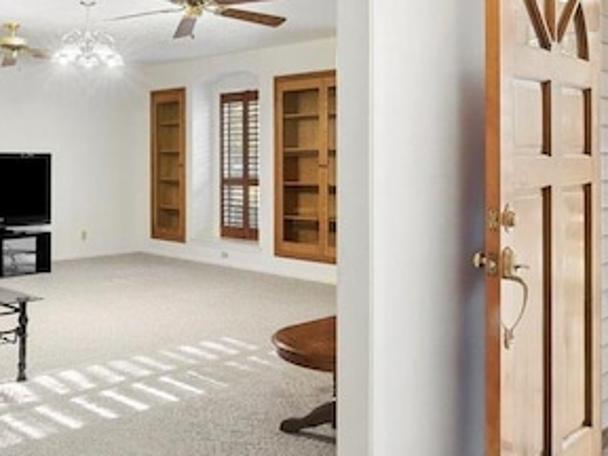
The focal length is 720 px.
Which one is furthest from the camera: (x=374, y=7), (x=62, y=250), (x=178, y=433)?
(x=62, y=250)

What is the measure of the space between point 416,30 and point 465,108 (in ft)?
1.34

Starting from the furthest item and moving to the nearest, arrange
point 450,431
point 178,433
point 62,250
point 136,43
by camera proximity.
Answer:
point 62,250 > point 136,43 > point 178,433 > point 450,431

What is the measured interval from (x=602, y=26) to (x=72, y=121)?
6.42 meters

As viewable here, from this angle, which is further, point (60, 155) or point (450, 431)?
point (60, 155)

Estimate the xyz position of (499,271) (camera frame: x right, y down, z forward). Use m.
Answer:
(0.56, 0.12, 2.26)

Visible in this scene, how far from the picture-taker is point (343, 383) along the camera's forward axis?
2.26 metres

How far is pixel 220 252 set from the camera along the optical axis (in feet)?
27.0

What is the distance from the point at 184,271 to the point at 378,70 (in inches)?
231

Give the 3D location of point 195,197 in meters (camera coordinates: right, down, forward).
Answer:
(-1.33, -0.37, 8.64)

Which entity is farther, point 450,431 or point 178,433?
point 178,433

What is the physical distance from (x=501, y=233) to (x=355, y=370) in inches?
23.1

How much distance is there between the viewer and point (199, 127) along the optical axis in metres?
8.58

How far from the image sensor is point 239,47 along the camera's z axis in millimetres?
7569

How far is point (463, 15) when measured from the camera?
2.54m

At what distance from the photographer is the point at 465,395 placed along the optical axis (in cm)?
269

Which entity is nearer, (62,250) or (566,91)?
(566,91)

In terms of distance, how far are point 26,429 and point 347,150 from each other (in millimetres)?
2035

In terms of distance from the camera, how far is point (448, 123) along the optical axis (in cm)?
248

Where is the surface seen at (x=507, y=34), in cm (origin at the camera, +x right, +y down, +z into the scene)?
(59, -58, 223)

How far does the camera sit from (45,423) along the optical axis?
10.7 feet

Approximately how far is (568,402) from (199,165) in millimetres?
6412

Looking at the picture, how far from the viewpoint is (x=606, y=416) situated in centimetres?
345
